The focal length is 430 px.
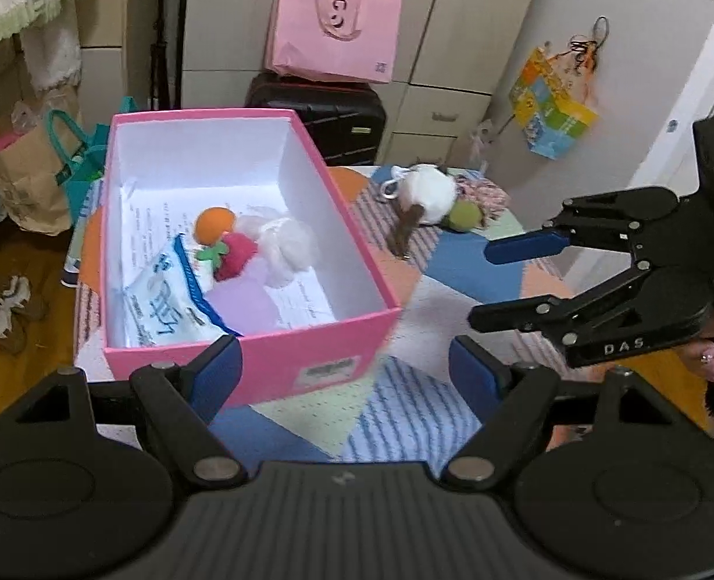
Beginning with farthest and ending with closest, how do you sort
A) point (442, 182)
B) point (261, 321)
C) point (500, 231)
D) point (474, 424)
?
1. point (500, 231)
2. point (442, 182)
3. point (474, 424)
4. point (261, 321)

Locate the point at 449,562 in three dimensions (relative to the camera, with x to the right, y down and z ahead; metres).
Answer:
(0.011, 0.033, 0.043)

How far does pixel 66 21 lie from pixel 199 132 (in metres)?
0.864

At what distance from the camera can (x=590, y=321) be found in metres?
0.184

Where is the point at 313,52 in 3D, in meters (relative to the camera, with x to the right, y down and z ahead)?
(-0.102, -0.570, 0.933)

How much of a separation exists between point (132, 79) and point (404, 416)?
1.245m

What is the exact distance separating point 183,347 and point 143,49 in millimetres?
1254

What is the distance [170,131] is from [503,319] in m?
0.384

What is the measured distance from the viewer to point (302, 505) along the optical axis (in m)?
0.053

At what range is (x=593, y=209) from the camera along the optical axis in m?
0.244

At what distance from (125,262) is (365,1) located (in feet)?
2.944

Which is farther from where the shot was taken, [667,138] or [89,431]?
[667,138]

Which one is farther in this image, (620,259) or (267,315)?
(620,259)

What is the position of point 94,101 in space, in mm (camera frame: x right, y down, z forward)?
(-803, -556, 1058)

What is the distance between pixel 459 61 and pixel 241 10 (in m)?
0.692

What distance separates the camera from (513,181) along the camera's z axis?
132.8cm

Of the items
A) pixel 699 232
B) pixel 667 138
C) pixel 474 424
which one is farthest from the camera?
pixel 667 138

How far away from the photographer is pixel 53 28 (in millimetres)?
758

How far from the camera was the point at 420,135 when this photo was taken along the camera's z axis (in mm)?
1418

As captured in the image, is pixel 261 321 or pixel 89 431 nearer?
pixel 89 431

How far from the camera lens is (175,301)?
0.321 m

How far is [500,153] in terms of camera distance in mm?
1375

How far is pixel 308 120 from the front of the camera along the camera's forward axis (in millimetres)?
992
